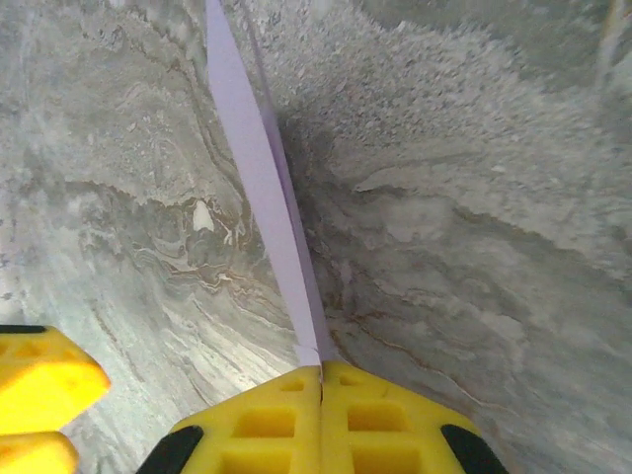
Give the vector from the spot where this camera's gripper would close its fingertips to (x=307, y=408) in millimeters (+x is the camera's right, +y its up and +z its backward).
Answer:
(-3, 4, 24)

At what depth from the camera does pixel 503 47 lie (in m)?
0.108

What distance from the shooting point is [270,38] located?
0.170 meters

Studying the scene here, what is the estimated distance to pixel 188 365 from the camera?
0.821ft

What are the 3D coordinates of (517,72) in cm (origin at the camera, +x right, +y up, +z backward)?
(5.6, 4.6, -10.6)

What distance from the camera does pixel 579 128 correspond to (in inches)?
3.86

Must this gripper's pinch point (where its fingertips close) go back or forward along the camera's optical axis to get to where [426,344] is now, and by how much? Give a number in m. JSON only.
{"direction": "forward", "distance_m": 0.040}

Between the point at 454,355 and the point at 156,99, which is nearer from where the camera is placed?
the point at 454,355

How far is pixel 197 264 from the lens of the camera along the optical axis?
0.230m

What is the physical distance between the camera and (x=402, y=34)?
0.420ft

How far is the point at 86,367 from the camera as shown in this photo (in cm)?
14.8

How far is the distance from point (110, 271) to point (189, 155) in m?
0.163

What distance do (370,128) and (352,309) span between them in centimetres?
7.0

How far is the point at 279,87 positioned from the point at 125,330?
0.249 metres

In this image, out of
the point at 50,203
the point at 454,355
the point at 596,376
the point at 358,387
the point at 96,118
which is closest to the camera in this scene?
the point at 358,387

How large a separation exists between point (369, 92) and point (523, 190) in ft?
0.208

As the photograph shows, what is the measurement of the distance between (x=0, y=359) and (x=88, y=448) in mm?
365

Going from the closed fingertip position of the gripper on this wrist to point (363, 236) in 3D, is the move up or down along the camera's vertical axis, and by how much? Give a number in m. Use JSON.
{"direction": "up", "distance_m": 0.036}

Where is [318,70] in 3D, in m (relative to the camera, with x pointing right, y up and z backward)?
(0.000, 0.067, -0.154)

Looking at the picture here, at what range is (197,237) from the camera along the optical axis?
226mm

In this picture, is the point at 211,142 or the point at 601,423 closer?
the point at 601,423

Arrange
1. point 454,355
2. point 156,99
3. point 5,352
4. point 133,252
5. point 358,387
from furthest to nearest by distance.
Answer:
1. point 133,252
2. point 156,99
3. point 5,352
4. point 454,355
5. point 358,387

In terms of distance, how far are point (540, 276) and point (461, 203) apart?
0.100 ft

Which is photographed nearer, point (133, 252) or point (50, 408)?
point (50, 408)

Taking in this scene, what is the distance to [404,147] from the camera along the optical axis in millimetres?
132

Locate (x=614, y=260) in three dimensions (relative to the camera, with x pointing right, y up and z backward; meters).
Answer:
(0.075, -0.006, -0.096)

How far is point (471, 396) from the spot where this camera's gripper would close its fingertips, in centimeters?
6.0
